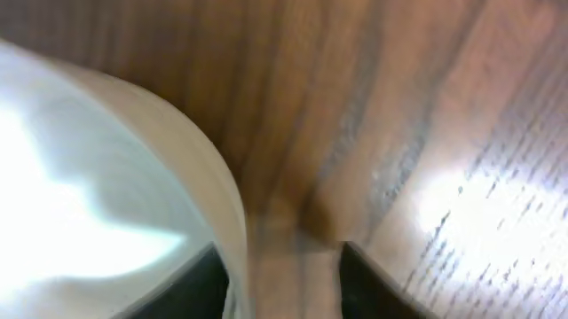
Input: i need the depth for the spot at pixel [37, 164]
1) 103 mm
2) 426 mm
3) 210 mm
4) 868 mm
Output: 1
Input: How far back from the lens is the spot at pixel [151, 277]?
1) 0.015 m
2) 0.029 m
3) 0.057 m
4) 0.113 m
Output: 4
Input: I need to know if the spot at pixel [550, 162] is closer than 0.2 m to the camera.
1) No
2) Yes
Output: 2
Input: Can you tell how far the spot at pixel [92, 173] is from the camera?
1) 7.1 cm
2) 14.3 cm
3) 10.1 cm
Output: 3
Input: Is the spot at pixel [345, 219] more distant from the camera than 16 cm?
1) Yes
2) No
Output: 2
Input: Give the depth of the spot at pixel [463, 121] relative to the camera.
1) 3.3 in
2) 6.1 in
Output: 1
